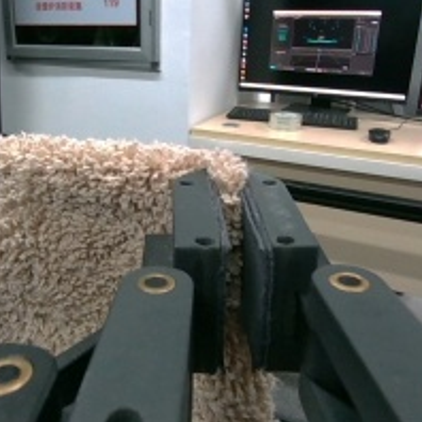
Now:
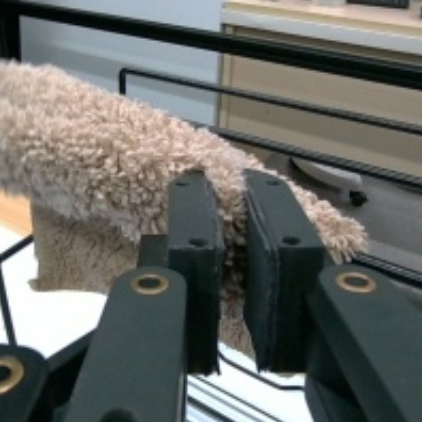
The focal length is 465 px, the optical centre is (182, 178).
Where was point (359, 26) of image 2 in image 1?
[315, 150]
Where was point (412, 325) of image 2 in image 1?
on the gripper
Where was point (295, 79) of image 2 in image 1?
hidden
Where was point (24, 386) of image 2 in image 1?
on the gripper
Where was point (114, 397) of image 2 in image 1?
on the gripper
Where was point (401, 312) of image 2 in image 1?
on the gripper
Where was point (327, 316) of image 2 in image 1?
on the gripper
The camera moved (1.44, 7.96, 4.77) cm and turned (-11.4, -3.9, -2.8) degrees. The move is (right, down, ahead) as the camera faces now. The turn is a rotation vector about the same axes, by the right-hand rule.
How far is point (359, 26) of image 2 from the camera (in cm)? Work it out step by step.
Same point in image 1: (315, 150)
Lens distortion: small
Without the rotation = (315, 150) rotated by (11.4, 3.9, 2.8) degrees = (359, 61)
Shift in y = 61 − 26 = 35 px
Pixels from centre = 61 − 178 = -117 px
Depth = (focal length × move down − pixels from centre × move ahead) / shift = (465 × 7.96 − (-117) × 4.77) / 35 = (3701.4 − (-558.09)) / 35 = 4259.49 / 35 = 121.7 cm
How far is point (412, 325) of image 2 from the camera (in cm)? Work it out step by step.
Same point in image 1: it moves with the camera, so can't triangulate
Depth by eye ≈ 5.8 cm
